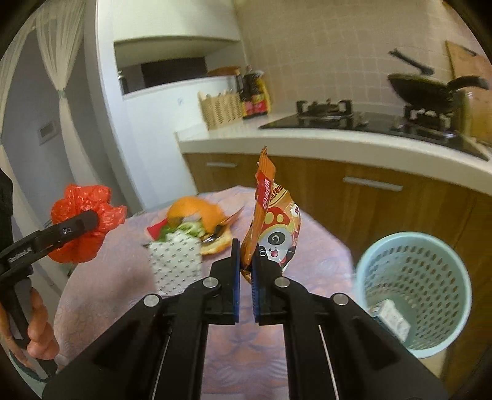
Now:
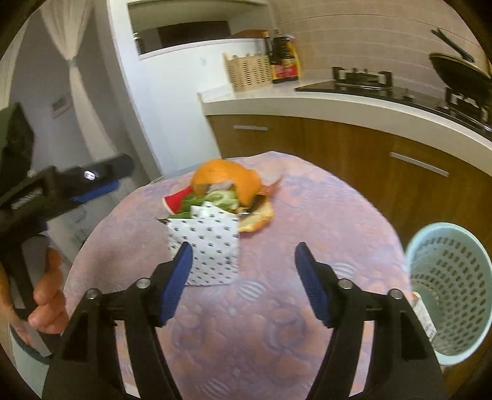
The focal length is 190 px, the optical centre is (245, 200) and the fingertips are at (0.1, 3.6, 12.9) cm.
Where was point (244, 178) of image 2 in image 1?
[209, 212]
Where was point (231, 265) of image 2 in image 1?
[197, 277]
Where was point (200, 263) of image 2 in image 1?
[174, 276]
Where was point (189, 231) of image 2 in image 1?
[165, 251]
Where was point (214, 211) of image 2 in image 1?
[183, 237]
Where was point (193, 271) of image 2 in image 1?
[169, 282]
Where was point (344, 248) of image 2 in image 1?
[291, 263]
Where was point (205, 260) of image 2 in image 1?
[177, 273]
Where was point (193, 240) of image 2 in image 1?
[168, 258]
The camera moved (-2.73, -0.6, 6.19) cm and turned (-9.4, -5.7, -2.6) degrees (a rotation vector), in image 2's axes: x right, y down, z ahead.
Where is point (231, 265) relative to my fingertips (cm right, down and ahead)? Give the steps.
Same point in image 1: (197, 277)
Lens distortion: too large to triangulate
Estimated depth ≈ 18.2 cm
Right of the camera ≈ -1.4 cm
Down from the camera ≈ 6.4 cm
From the fingertips = (right, down, depth) - fingertips = (-1.4, 6.4, 18.2) - (0.1, 3.6, 12.9) = (-1.5, 2.8, 5.3) cm
Would the fingertips close on that exact spot? no
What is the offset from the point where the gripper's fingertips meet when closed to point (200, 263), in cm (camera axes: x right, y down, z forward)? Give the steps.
Same point in image 1: (174, 276)
Lens distortion: too large to triangulate
Estimated depth ≈ 17.7 cm
Right of the camera ≈ -4.4 cm
Down from the camera ≈ 6.3 cm
From the fingertips = (right, down, depth) - fingertips = (-4.4, 6.3, 17.7) - (0.1, 3.6, 12.9) = (-4.5, 2.7, 4.8) cm
Would the fingertips close on that exact spot? no
